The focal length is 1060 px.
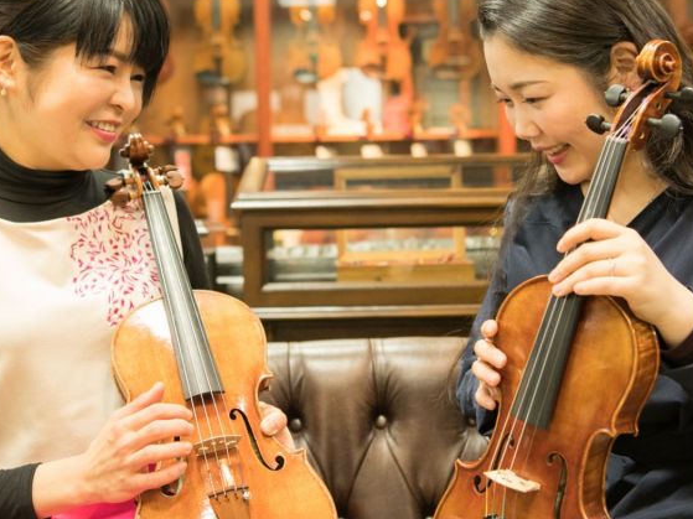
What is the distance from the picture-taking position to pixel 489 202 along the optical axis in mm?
2303

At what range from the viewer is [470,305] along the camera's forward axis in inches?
91.7

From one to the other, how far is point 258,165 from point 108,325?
120cm

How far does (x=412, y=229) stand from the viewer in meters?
2.40

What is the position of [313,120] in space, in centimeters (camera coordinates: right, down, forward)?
(-16, -67, 513)

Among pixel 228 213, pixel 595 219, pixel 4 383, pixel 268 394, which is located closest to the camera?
pixel 595 219

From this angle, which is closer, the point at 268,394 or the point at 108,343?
the point at 108,343

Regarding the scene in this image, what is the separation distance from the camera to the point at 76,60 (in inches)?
57.0

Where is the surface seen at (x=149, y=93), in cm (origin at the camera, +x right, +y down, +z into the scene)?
(-30, -25, 162)

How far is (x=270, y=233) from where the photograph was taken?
7.66ft

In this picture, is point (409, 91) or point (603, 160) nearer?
point (603, 160)

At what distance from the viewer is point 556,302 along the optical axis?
125cm

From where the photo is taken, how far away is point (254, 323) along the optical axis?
1.44 metres

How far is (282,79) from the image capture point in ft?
16.9

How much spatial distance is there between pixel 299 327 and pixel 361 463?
48cm

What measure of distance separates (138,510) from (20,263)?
0.42 m

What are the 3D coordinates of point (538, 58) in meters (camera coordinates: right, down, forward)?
(0.26, -0.27, 1.43)

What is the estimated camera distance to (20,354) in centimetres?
143

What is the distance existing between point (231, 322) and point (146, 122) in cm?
393

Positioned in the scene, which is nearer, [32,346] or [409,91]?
[32,346]

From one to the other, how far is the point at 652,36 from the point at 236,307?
684 mm

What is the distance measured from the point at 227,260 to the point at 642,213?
157cm

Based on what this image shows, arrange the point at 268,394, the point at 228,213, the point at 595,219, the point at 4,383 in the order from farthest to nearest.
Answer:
the point at 228,213 > the point at 268,394 > the point at 4,383 > the point at 595,219
